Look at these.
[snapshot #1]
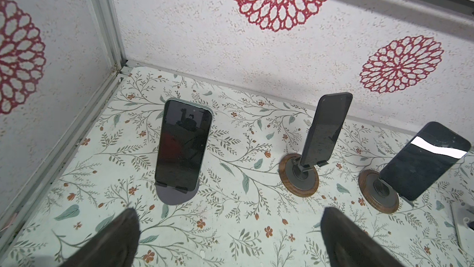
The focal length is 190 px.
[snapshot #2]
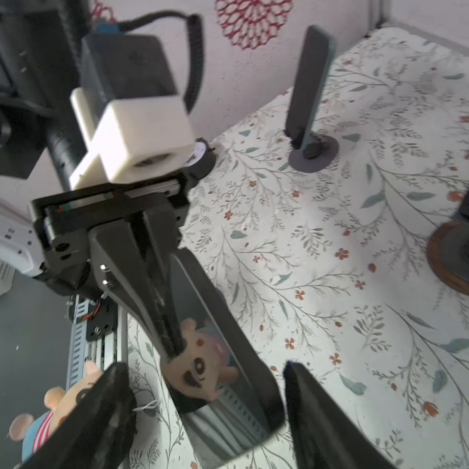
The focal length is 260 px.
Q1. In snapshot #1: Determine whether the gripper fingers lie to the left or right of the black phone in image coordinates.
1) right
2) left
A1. 2

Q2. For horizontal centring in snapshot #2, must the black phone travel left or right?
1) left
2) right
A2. 1

